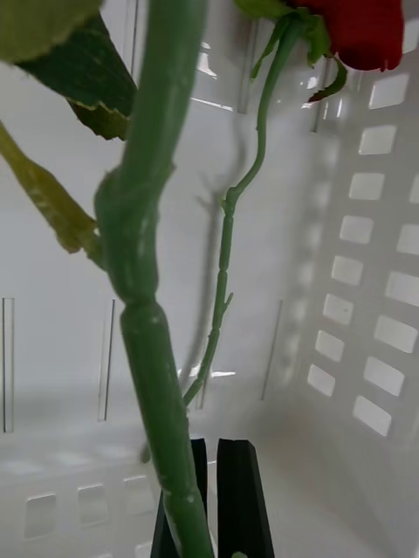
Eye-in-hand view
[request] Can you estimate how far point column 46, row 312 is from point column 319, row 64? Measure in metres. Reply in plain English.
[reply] The estimated distance from point column 46, row 312 to point column 319, row 64 is 0.192 m.
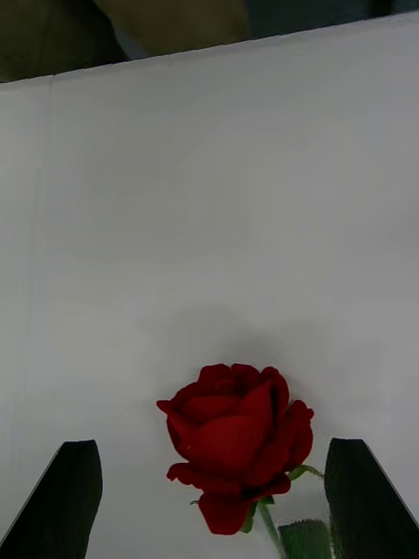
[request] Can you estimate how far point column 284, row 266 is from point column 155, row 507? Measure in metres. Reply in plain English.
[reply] The estimated distance from point column 284, row 266 to point column 155, row 507 is 0.194 m.
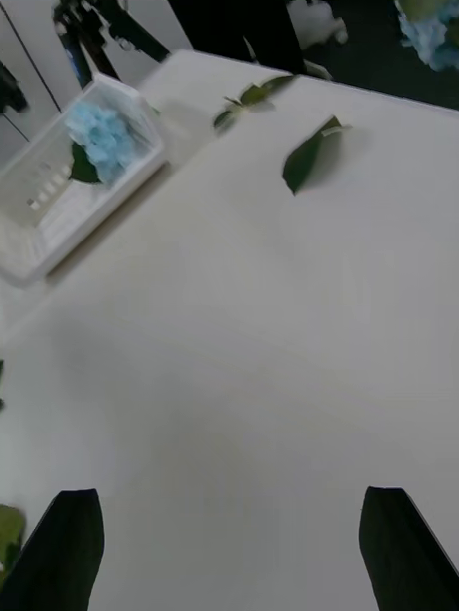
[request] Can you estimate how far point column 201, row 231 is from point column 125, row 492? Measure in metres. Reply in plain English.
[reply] The estimated distance from point column 201, row 231 to point column 125, row 492 is 0.329 m.
